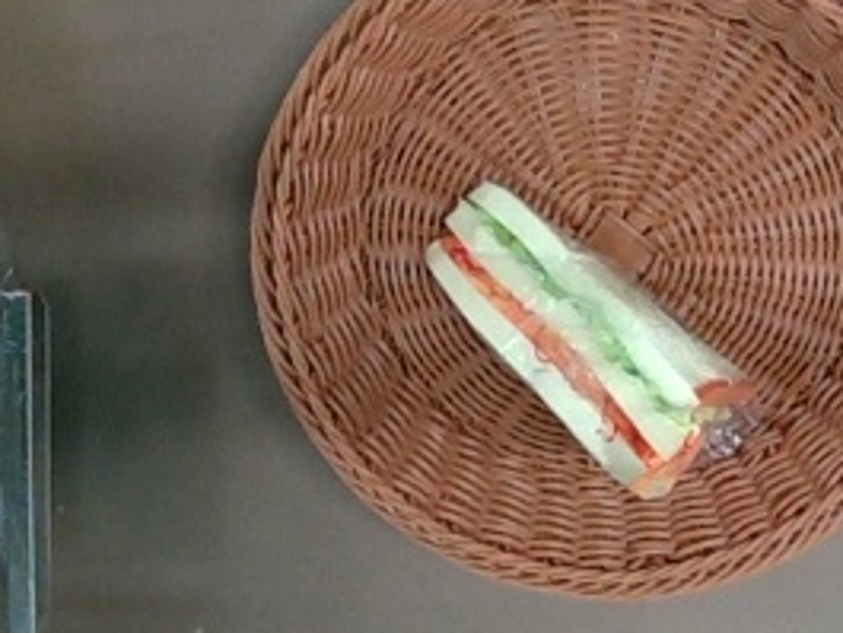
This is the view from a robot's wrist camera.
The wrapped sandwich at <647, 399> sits 451 millimeters from the camera.
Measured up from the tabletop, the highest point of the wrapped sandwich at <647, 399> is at 123 millimeters.
